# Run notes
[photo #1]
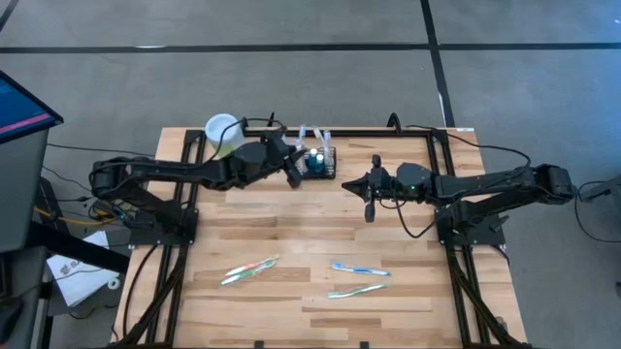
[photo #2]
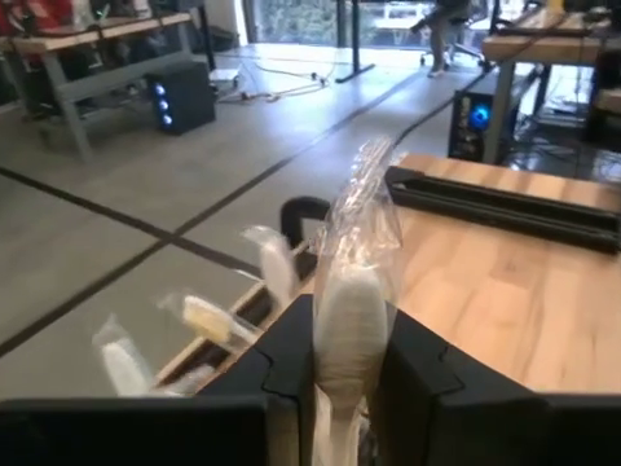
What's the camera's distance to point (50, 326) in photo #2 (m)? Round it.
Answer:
1.7 m
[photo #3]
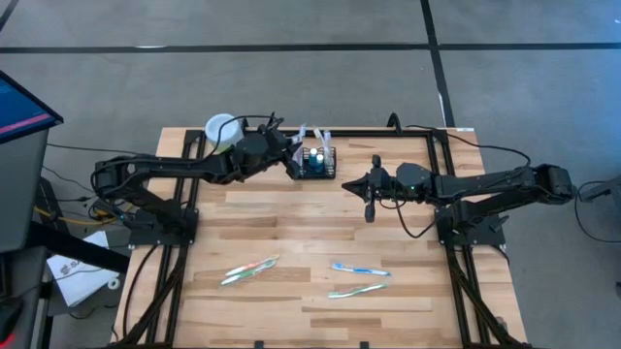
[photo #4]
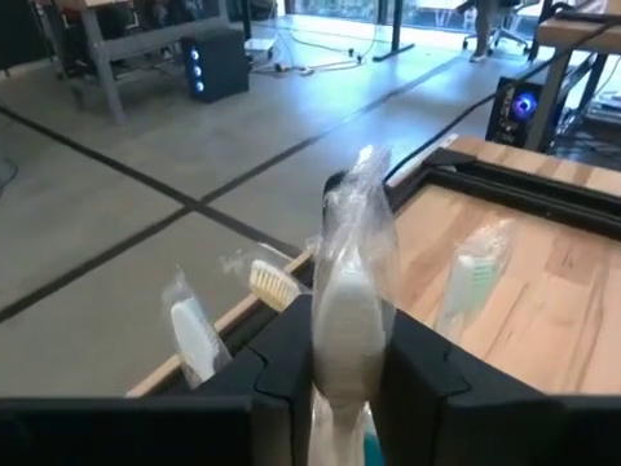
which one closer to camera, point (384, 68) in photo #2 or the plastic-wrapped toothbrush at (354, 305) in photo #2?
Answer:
the plastic-wrapped toothbrush at (354, 305) in photo #2
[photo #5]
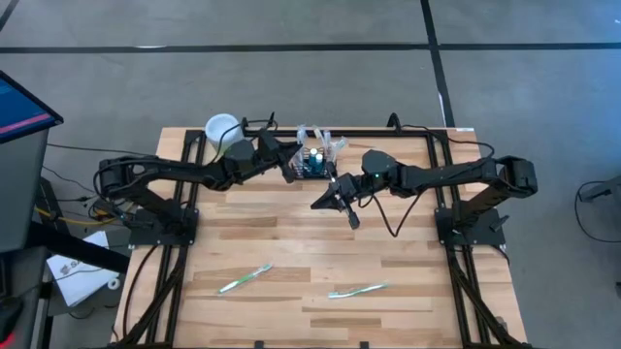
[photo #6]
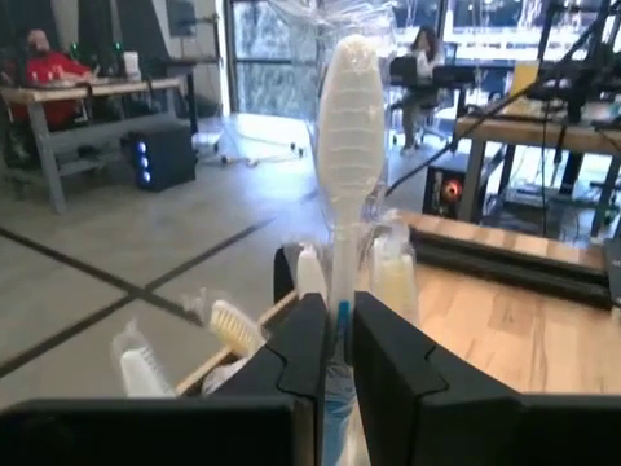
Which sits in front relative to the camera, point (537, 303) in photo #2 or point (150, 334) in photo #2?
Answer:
point (537, 303) in photo #2
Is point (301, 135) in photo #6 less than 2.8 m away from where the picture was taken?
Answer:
no
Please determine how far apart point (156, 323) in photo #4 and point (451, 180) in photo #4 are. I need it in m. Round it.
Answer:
1.3 m
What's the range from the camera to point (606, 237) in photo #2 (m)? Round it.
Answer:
0.5 m
